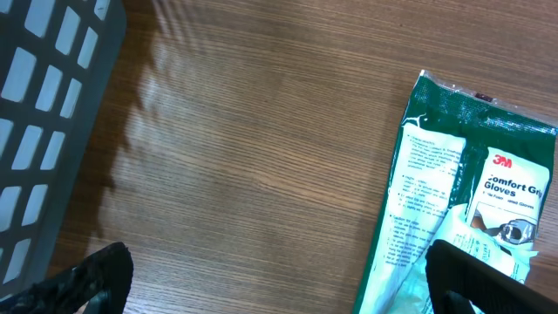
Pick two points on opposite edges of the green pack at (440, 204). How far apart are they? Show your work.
Actual size ≈ 12.6 cm
Edge pixels: (386, 191), (536, 229)
Size in the image = √((536 − 386)² + (229 − 191)²) = 155 px
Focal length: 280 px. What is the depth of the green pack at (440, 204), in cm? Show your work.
Distance = focal length × actual size / size in the image = 280 × 12.6 / 155 = 22.8 cm
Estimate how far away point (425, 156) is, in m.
0.229
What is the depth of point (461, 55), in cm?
25.0
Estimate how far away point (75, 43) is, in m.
0.179
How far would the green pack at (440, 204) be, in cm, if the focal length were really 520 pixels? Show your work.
Distance = focal length × actual size / size in the image = 520 × 12.6 / 155 = 42.3 cm
